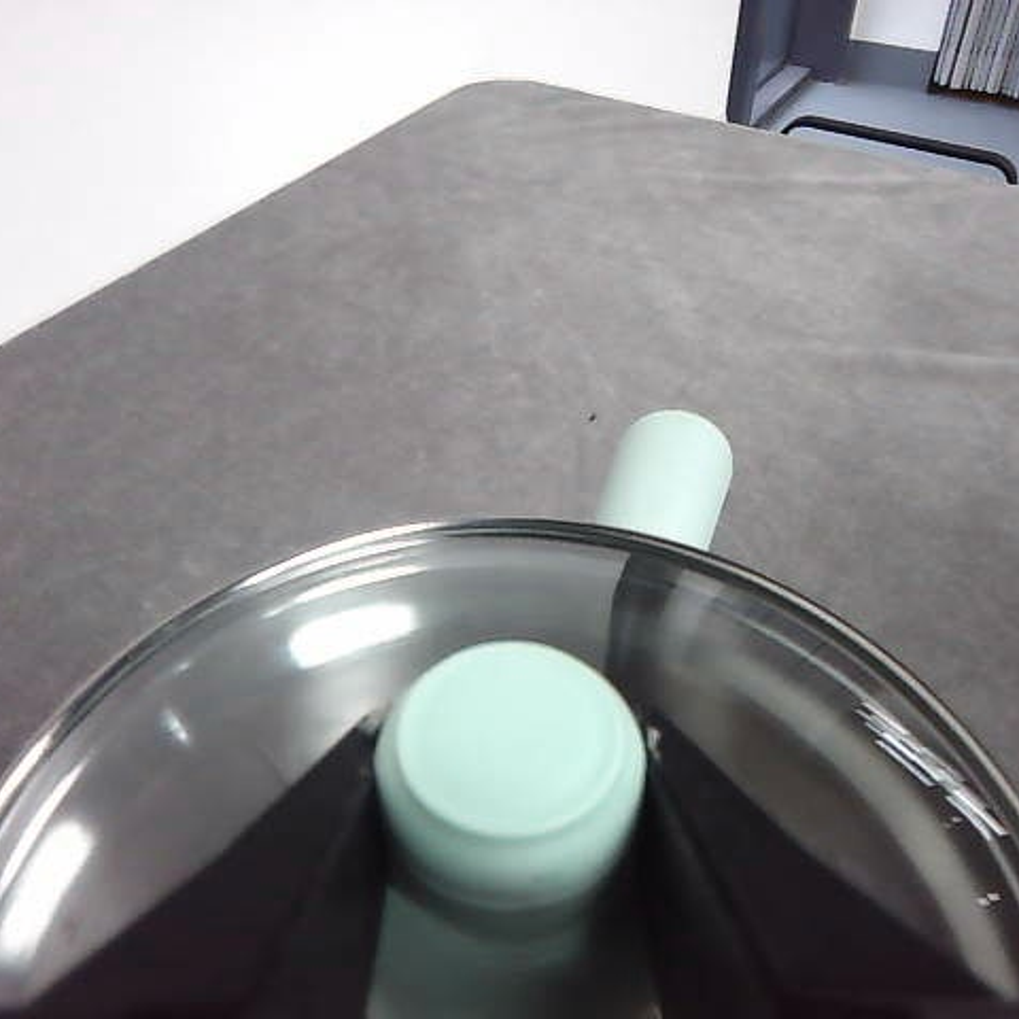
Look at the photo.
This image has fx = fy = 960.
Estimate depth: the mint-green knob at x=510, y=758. about 9.8cm
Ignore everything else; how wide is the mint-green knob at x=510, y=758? about 2.7cm
